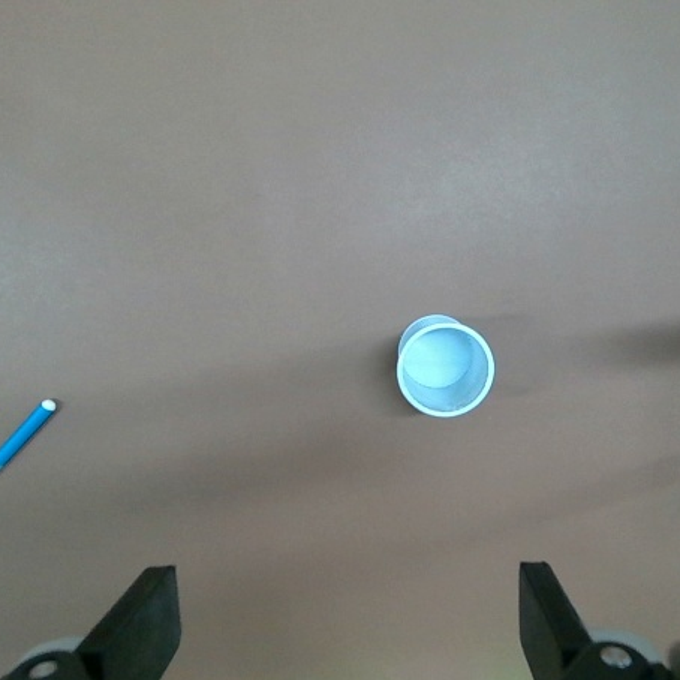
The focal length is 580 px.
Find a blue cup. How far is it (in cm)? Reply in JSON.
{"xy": [445, 360], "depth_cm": 62.4}
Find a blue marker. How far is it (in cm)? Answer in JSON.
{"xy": [21, 435], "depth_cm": 64.4}
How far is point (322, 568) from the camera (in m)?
0.677
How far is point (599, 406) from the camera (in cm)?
64.1
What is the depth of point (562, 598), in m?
0.128
